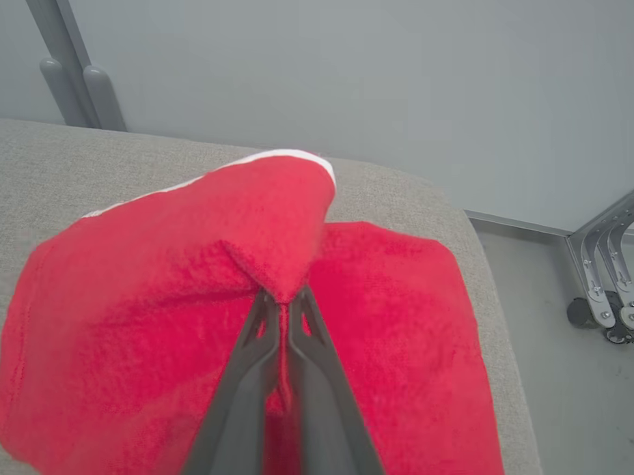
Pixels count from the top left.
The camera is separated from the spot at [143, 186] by 257 millimeters.
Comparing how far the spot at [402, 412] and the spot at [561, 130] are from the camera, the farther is the spot at [561, 130].
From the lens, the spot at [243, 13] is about 464 millimeters away.
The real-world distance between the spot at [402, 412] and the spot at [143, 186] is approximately 243 millimeters.
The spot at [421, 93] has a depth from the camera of 557 millimeters.
